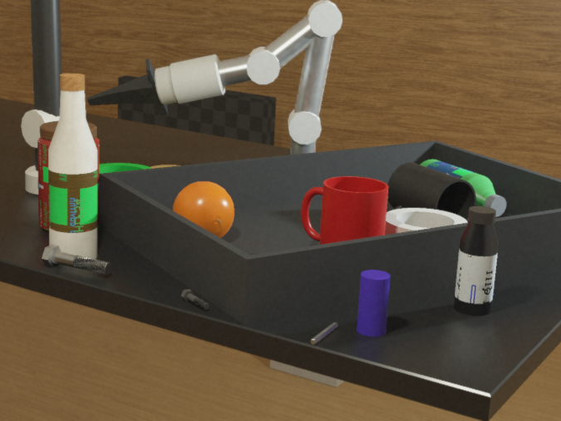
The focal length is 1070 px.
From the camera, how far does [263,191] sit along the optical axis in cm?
160.7

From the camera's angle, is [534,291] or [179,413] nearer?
[534,291]

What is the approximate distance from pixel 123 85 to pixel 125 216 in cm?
39.2

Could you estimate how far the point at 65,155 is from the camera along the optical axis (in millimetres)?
1290

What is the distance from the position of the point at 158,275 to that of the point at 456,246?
1.194 ft

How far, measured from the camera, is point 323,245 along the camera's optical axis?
120.5 centimetres

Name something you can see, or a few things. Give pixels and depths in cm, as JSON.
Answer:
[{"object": "mug", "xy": [348, 209], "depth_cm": 131.2}, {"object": "bolt", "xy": [191, 297], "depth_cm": 121.1}, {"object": "bottle", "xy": [477, 263], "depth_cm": 120.7}]

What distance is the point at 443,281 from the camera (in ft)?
4.295

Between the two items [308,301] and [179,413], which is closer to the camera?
[308,301]

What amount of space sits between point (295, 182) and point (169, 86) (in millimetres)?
263

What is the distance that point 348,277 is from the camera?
1226 millimetres

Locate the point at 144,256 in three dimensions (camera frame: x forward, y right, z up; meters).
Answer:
(1.366, -0.174, -0.058)

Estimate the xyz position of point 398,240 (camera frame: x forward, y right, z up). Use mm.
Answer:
(1253, 138, -36)

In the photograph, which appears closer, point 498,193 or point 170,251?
point 170,251

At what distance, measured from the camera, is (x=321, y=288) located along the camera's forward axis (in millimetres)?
1209

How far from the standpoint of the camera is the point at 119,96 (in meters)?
1.735

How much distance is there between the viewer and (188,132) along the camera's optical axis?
2.111 metres

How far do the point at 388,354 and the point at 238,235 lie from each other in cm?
41.0
